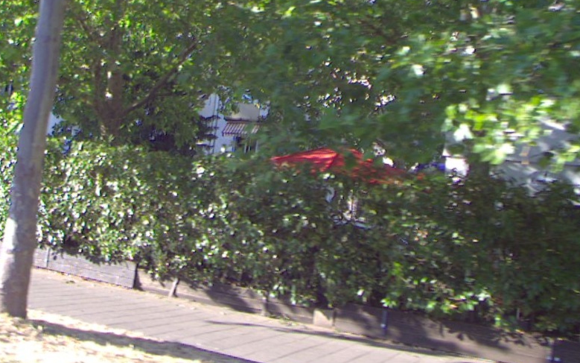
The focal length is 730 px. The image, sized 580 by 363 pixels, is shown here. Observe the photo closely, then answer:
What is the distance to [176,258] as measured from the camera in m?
12.1

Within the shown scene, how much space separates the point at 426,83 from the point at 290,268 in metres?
5.43

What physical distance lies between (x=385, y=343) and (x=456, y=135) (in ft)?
16.0

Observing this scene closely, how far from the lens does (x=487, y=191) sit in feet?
39.5

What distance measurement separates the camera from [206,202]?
37.9 ft

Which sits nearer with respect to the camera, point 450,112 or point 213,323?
point 450,112

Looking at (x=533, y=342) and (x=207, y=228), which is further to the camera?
(x=207, y=228)

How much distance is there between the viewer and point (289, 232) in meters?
11.4

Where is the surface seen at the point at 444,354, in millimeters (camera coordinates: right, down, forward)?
(2108, 2323, 10514)

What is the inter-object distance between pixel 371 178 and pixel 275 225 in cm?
157

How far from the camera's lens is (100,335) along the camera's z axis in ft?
24.8

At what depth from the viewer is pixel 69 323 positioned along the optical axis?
801cm

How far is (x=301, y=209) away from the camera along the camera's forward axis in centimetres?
1113

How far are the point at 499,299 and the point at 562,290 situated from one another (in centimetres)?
79

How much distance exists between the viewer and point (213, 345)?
8.53 metres

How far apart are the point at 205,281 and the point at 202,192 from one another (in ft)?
4.72

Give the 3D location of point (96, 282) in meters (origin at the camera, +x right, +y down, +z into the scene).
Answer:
(-3.46, 1.74, 12.76)

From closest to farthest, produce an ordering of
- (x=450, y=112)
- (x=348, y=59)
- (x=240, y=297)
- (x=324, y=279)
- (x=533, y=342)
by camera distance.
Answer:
1. (x=450, y=112)
2. (x=348, y=59)
3. (x=533, y=342)
4. (x=324, y=279)
5. (x=240, y=297)

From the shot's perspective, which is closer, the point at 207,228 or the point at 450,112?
the point at 450,112

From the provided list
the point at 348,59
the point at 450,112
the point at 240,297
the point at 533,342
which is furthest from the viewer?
the point at 240,297

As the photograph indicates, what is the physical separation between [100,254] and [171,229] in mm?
2199

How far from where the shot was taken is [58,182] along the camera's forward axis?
42.9 feet

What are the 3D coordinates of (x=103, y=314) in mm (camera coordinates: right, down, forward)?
(-2483, 1706, 9512)
